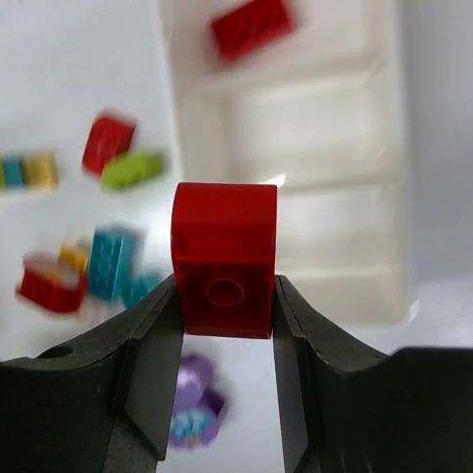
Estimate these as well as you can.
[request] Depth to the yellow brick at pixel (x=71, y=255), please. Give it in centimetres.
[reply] 36.8 cm.
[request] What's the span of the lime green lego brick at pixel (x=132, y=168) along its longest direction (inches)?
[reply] 2.2 in.
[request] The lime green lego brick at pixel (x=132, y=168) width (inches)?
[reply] 1.1 in.
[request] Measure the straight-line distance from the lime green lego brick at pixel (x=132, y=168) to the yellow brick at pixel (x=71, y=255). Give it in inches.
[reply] 4.3 in.
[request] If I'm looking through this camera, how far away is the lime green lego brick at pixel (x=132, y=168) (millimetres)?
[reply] 335 mm.
